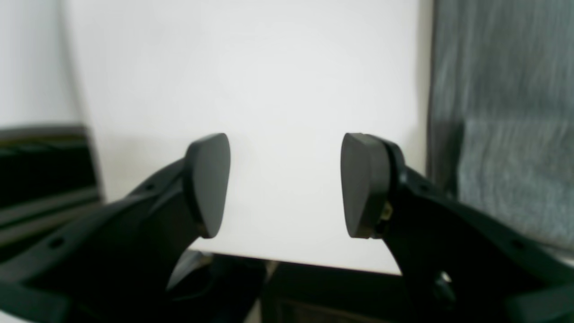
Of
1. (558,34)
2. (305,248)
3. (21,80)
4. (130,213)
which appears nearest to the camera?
(130,213)

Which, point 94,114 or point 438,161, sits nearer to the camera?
point 438,161

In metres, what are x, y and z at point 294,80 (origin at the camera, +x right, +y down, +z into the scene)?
(0.002, -0.068, 0.198)

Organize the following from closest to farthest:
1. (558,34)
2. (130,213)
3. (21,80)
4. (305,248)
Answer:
1. (130,213)
2. (558,34)
3. (305,248)
4. (21,80)

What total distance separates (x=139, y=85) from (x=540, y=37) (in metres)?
0.326

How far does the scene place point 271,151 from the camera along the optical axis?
8.42 inches

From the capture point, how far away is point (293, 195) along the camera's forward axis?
213mm

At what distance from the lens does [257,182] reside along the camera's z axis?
8.81 inches

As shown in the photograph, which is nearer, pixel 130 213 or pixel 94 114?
pixel 130 213

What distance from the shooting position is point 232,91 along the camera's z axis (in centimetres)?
21.9

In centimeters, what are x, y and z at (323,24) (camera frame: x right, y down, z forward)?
(2.4, -10.6, 18.4)

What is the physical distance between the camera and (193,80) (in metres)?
0.231

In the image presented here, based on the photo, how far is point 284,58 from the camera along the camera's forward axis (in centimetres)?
19.8

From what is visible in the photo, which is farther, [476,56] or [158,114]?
[158,114]

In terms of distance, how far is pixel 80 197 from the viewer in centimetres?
72.7

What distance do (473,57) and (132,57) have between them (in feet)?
0.980

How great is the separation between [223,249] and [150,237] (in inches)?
7.63

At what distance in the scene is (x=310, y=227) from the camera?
21.2 cm

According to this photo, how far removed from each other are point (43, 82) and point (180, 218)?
0.456 metres

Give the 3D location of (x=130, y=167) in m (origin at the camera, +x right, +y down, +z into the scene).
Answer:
(-0.181, 0.003, 0.273)

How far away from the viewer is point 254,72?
0.209 meters

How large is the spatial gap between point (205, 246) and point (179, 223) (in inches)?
7.75

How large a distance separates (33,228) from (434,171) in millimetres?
1148
